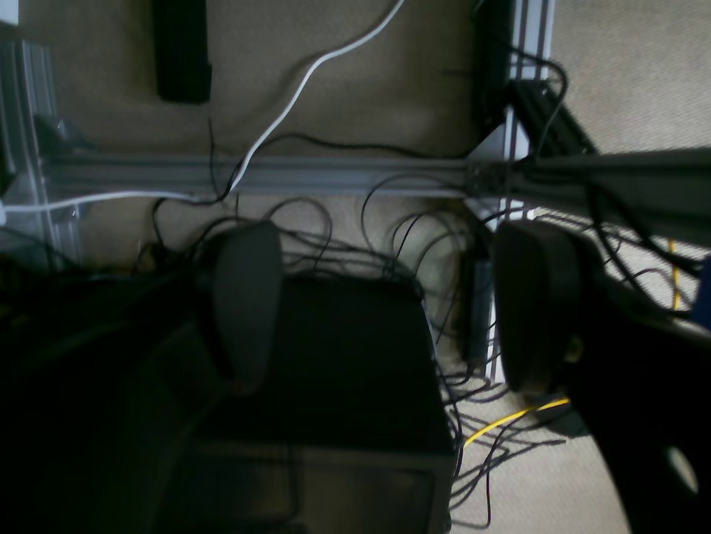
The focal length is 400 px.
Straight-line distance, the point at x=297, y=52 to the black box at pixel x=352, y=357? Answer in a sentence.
The estimated distance from the black box at pixel x=352, y=357 to the point at x=297, y=52 is 20.6 inches.
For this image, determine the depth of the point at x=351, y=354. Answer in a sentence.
The point at x=351, y=354 has a depth from the camera of 17.2 inches.
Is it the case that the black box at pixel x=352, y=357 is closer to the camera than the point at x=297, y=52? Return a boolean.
True
